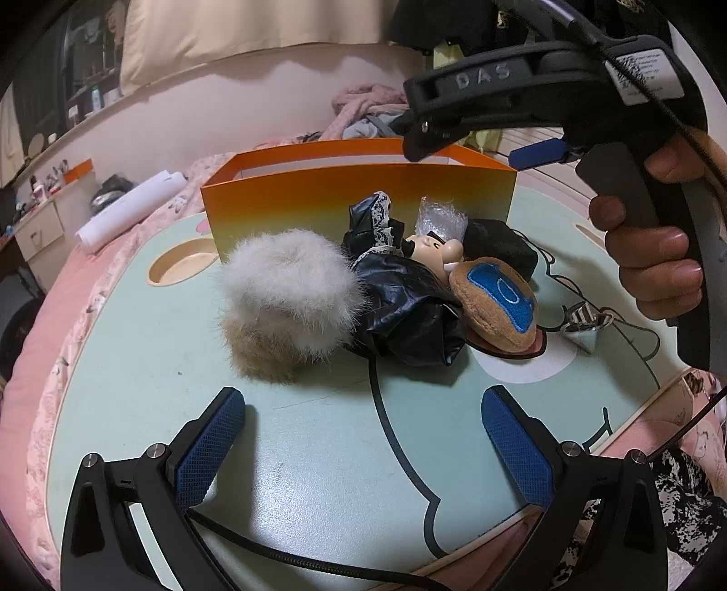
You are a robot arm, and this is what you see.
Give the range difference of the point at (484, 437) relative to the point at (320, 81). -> -91.1 cm.
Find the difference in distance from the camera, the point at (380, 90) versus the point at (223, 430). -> 93.3 cm.
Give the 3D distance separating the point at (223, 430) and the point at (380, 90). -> 142.6 cm.
